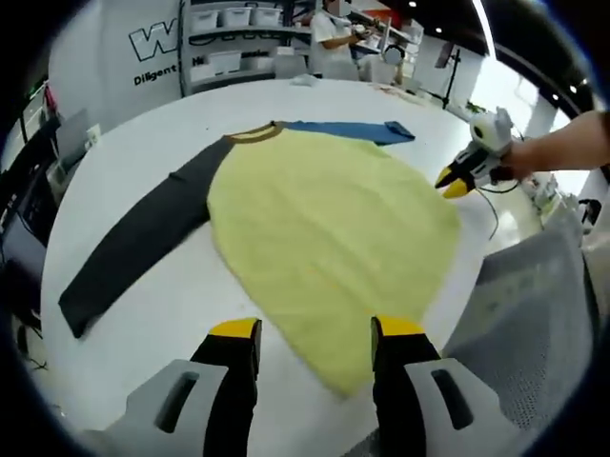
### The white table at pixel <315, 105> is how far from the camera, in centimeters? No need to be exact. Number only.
57

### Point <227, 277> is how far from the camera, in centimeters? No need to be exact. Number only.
18

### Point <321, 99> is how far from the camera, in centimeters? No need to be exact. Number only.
65

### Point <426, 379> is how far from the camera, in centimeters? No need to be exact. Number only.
5

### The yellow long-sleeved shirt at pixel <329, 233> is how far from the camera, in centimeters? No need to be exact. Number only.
23

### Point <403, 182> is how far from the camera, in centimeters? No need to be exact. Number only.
32

